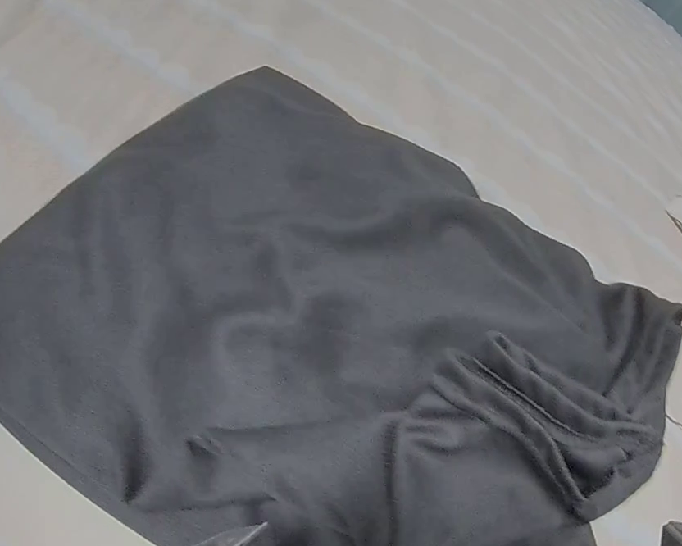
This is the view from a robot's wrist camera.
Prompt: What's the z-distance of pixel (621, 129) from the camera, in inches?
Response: 14.6 inches

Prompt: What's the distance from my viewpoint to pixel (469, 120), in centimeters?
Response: 29.8 centimeters

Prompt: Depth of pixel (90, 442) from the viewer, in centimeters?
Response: 13.7 centimeters

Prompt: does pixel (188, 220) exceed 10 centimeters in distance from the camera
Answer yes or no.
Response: yes

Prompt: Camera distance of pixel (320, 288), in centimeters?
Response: 18.2 centimeters

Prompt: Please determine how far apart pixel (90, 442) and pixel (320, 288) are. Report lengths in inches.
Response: 4.1 inches

